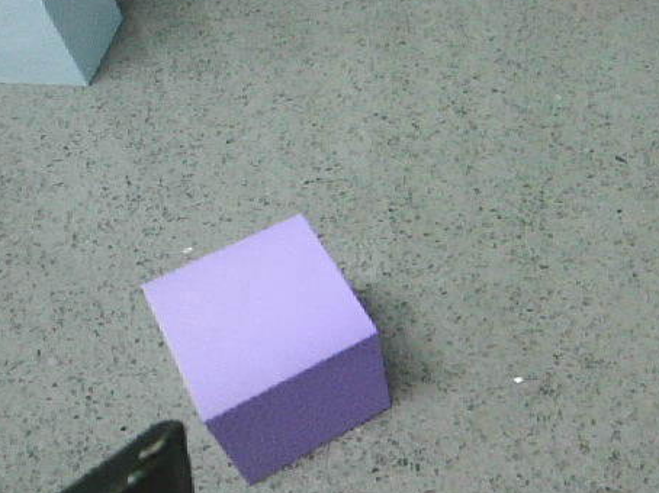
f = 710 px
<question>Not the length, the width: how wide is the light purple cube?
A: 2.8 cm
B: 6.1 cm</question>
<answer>B: 6.1 cm</answer>
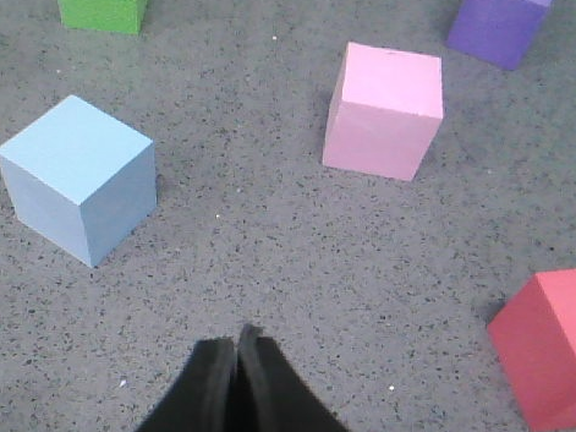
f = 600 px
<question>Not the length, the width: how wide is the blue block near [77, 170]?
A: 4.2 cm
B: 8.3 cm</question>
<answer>B: 8.3 cm</answer>
